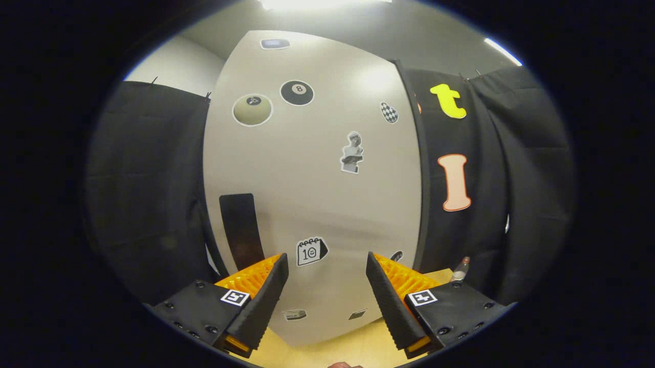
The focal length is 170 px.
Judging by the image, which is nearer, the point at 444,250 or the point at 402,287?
the point at 402,287

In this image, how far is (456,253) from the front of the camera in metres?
0.606

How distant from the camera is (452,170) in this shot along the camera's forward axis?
58.9 centimetres

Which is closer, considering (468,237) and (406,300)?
(406,300)

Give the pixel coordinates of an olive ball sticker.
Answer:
(253, 110)

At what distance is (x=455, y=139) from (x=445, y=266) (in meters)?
0.704

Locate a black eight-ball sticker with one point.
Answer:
(297, 93)

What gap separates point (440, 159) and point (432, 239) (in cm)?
40.2

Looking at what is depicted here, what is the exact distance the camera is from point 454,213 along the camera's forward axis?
60.0cm

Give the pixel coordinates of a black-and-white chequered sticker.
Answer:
(389, 112)

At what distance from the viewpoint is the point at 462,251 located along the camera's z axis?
1.965ft

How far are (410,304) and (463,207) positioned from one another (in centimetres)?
77.1

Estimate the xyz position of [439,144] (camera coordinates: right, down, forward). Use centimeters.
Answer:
(46.3, -22.9, 58.8)

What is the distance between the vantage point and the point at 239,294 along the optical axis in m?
0.066

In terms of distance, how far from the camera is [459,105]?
54.8 cm

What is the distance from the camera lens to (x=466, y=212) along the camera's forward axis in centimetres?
58.7

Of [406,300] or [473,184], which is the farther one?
[473,184]

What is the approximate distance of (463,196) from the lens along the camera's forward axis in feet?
1.922

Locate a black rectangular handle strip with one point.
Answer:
(241, 230)

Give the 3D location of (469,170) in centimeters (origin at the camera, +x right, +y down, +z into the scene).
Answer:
(62.8, -10.4, 57.1)

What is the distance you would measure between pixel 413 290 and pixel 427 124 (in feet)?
2.442
